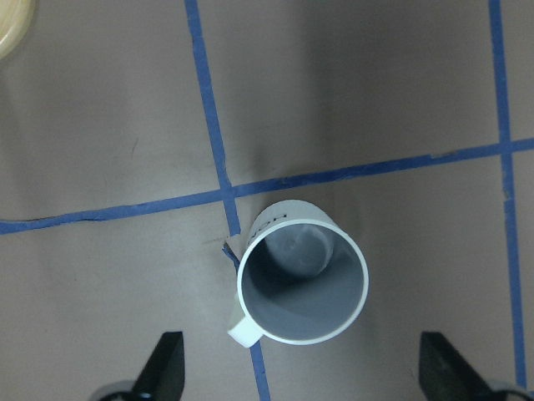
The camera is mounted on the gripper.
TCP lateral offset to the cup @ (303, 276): Right: 1.6cm
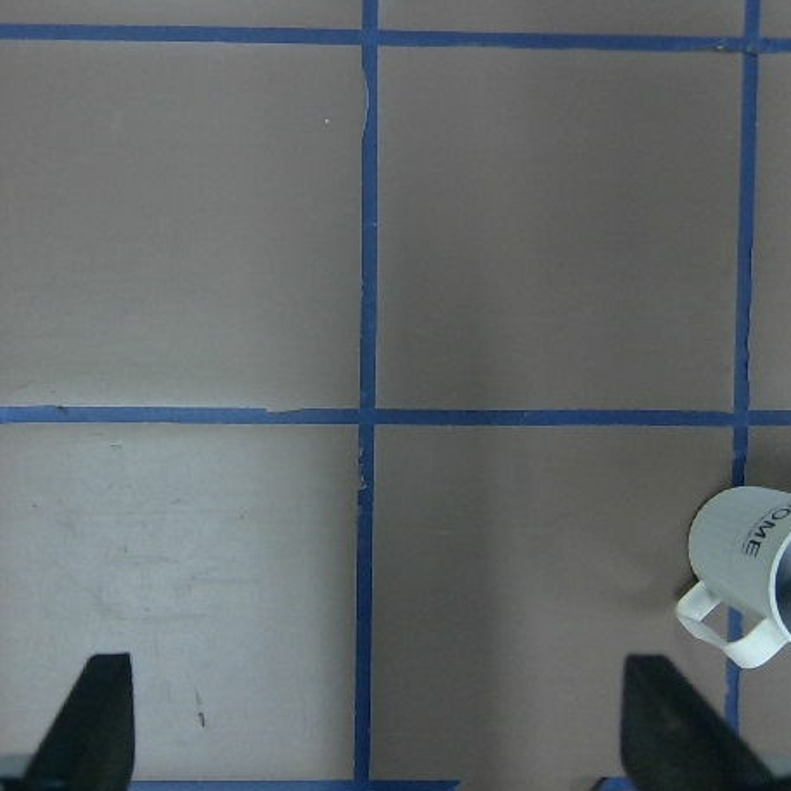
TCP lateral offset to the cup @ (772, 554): Right: 23.1cm
